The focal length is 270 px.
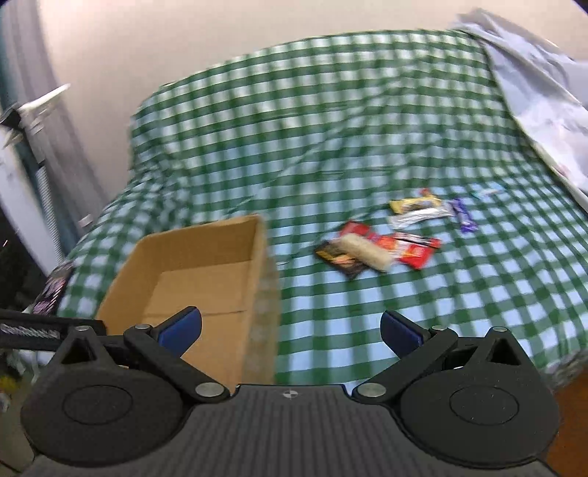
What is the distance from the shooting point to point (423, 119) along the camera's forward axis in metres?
0.633

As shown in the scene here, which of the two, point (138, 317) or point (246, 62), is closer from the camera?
point (138, 317)

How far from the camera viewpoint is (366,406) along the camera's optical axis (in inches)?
2.00

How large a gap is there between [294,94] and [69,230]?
0.922m

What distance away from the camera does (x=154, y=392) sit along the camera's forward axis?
5.1 cm

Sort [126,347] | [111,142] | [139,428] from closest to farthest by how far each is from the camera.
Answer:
1. [139,428]
2. [126,347]
3. [111,142]

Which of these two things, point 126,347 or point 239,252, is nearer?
point 126,347

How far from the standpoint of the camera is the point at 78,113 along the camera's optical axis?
784 mm

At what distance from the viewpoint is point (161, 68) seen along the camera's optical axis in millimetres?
717

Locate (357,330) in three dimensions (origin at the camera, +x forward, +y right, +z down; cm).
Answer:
(40.5, 10.0, 13.1)

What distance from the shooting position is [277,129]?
699mm

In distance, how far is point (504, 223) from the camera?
1.609 feet

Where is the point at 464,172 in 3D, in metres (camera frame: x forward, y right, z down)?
(0.641, 0.480, -0.207)

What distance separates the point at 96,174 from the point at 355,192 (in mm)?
1085

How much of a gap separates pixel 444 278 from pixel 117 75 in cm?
118.3

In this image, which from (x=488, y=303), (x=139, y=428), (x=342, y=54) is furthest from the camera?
(x=342, y=54)

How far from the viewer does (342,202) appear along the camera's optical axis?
0.653 m

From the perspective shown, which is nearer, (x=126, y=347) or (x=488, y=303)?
(x=126, y=347)

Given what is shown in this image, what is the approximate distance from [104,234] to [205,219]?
286 mm

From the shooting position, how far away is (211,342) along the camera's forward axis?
1.385 feet

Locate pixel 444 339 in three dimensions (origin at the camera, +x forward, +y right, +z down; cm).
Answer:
(7.7, 5.0, 3.1)

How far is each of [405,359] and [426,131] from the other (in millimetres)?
743

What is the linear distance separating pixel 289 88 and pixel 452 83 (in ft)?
1.596
